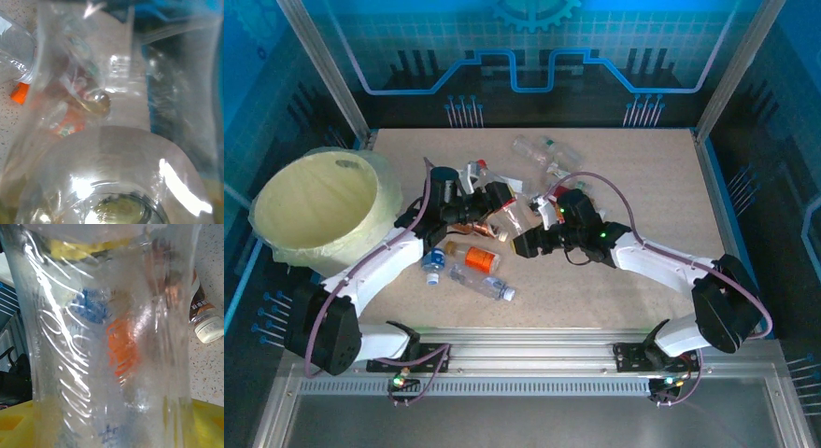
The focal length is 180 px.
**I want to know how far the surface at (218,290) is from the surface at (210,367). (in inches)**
4.2 inches

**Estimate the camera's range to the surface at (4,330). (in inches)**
24.5 inches

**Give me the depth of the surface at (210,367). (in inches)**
8.4 inches

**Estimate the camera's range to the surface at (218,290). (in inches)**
9.6 inches

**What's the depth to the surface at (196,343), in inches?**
9.2 inches

